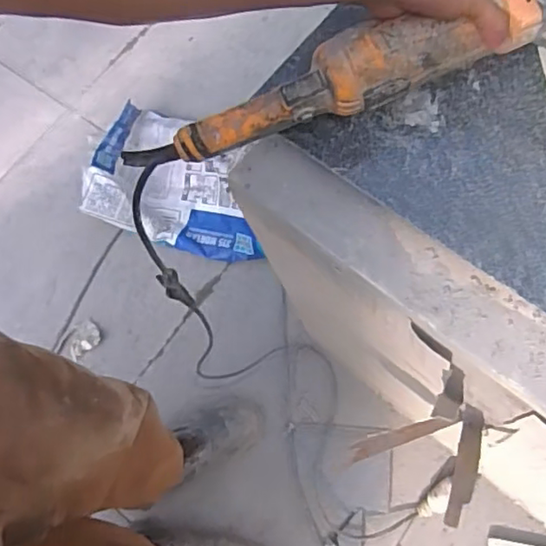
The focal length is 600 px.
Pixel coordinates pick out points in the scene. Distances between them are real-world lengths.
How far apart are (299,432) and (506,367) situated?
766 mm

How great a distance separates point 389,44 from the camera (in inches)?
17.74

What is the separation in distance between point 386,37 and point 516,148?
14.1cm

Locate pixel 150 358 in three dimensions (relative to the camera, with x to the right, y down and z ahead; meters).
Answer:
(-0.249, 0.173, 1.283)

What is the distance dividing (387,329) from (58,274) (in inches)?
40.01

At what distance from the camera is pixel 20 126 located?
4.978ft

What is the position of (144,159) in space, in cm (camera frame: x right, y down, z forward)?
(-10.4, -9.5, 49.8)

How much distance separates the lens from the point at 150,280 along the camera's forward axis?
52.42 inches

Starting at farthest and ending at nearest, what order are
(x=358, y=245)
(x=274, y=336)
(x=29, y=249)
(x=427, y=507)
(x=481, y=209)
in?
(x=29, y=249) > (x=274, y=336) > (x=427, y=507) > (x=358, y=245) > (x=481, y=209)

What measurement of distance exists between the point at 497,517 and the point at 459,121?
841mm

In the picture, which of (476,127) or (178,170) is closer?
(476,127)

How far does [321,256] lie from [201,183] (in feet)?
2.746

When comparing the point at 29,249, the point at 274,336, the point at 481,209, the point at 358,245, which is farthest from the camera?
the point at 29,249

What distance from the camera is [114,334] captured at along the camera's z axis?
131.0cm

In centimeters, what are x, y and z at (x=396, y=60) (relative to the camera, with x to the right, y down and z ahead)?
(9.8, -16.8, 45.3)

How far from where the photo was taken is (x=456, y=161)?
0.480m

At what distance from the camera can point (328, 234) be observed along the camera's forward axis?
52.1 centimetres

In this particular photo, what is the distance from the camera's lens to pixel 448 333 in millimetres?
476

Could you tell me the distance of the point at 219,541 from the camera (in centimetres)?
111.2

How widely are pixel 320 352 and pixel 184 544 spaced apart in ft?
1.341

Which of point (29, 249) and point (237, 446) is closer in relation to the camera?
point (237, 446)

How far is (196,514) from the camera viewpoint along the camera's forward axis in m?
1.154

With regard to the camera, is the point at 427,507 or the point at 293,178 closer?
the point at 293,178
